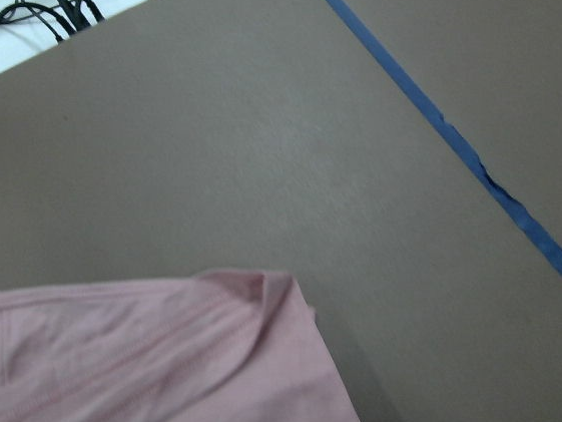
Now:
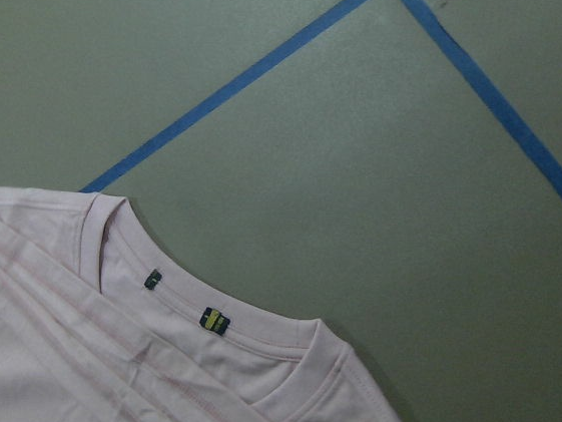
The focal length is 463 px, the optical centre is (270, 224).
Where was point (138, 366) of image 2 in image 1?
out of view
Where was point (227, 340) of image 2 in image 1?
out of view
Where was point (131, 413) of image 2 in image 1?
out of view
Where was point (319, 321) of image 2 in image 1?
out of view
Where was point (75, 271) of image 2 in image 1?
out of view
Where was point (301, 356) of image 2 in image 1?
out of view
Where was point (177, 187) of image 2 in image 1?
out of view
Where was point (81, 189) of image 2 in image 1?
out of view
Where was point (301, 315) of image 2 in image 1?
out of view
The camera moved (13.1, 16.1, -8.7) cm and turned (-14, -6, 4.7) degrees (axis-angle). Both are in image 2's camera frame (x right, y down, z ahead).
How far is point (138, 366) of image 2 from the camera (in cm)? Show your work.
Match in image 1: out of view, so can't triangulate
Estimated depth ≈ 29.0 cm
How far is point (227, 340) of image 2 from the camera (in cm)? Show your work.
Match in image 1: out of view, so can't triangulate
Estimated depth ≈ 27.7 cm
